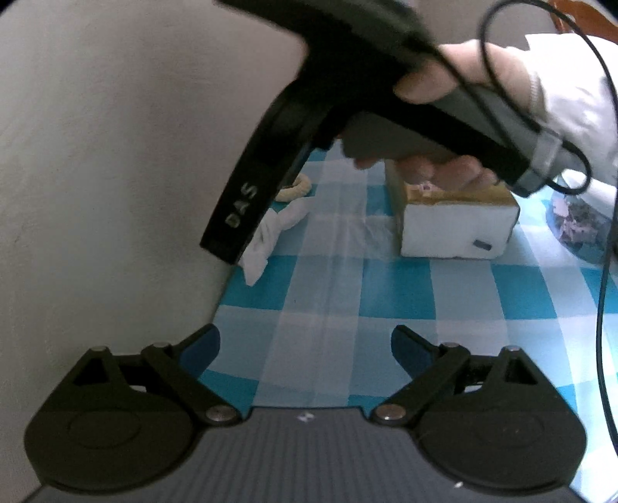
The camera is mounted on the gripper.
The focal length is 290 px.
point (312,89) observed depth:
9.5 centimeters.
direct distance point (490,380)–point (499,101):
12.5 centimeters.
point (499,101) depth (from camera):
10.1 centimeters.
